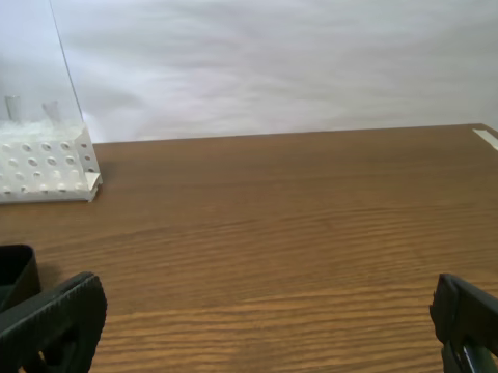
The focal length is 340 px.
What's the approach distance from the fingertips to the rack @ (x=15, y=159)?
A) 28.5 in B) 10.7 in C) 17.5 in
B
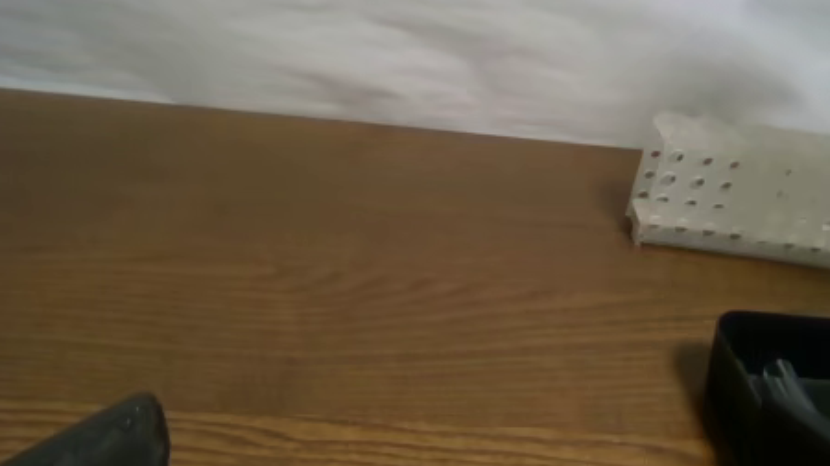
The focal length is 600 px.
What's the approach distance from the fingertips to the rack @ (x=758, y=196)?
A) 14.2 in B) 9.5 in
A
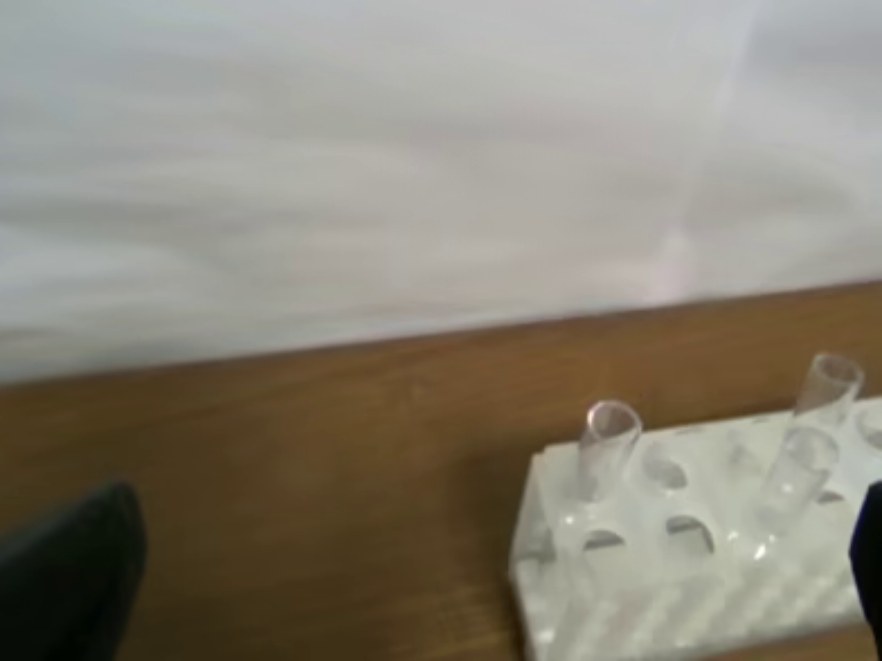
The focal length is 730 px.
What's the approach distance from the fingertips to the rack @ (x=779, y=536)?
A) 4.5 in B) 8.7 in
A
